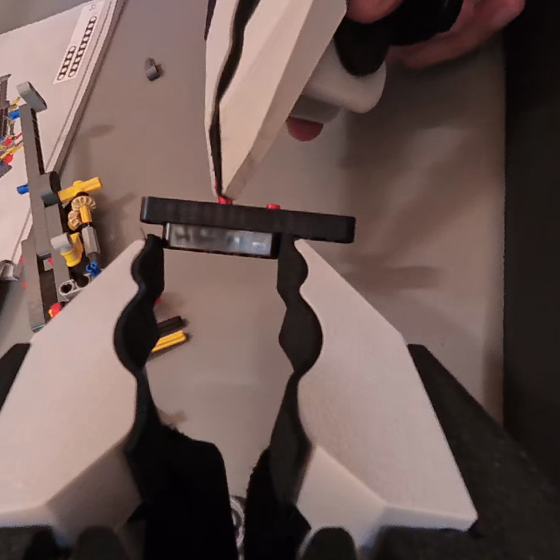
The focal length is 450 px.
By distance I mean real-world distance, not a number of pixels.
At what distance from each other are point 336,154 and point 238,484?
0.156 metres

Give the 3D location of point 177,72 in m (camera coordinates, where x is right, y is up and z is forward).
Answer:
(-0.072, 0.138, 0.299)

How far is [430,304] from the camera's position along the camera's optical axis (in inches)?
7.00

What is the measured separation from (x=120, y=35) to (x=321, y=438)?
14.61 inches

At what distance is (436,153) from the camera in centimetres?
21.1

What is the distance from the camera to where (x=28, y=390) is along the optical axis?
0.076 meters

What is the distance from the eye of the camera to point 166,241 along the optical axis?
0.145 metres

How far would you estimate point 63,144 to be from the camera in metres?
0.288

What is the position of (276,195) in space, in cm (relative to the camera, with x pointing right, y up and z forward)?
(-0.4, 4.1, 22.4)

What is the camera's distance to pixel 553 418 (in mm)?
135

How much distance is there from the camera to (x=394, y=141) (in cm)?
22.0

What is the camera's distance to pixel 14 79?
1.164ft

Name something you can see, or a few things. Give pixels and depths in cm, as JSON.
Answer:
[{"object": "short black beam", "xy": [247, 219], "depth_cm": 14.7}]

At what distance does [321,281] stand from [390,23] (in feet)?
0.338
